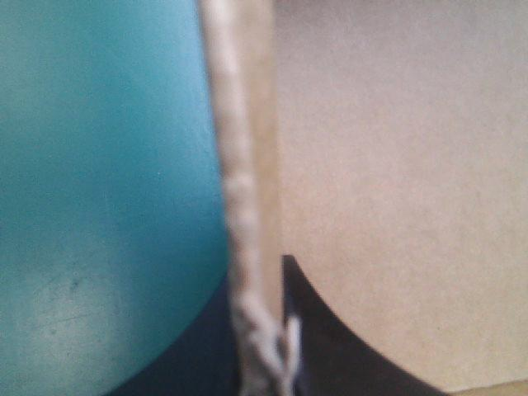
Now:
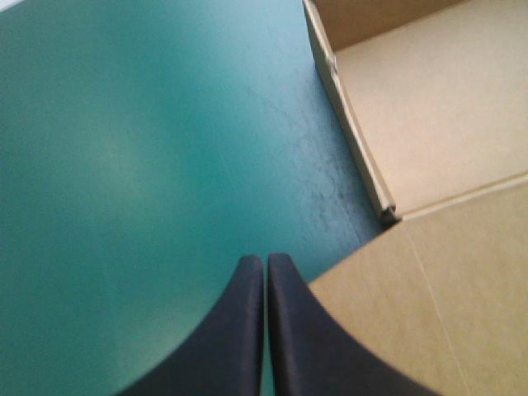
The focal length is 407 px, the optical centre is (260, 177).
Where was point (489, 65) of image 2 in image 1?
[456, 156]
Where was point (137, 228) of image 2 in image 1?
out of view
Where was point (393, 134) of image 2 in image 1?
[324, 216]
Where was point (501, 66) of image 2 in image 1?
[469, 161]
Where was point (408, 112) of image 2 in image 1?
[349, 192]
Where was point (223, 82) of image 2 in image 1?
[110, 79]
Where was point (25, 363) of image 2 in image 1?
out of view
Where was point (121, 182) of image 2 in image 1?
out of view
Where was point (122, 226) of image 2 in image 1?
out of view
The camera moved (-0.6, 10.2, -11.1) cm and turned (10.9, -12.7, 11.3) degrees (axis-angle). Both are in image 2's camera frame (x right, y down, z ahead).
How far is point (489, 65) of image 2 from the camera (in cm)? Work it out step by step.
Same point in image 1: (456, 156)
Lens distortion: small
Without the rotation = (456, 156) rotated by (-10.9, 12.7, -11.3) degrees = (580, 183)
Parallax in y = 183 - 65 = 118 px
Pixels from centre = 183 - 177 = 6 px
Depth = (focal length · move down - pixels from centre · move ahead) / parallax = (407 · 10.2 - 6 · (-11.1)) / 118 = (4151.4 - (-66.6)) / 118 = 4218 / 118 = 35.7 cm
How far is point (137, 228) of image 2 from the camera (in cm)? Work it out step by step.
Same point in image 1: out of view, so can't triangulate
Depth by eye ≈ 40.8 cm
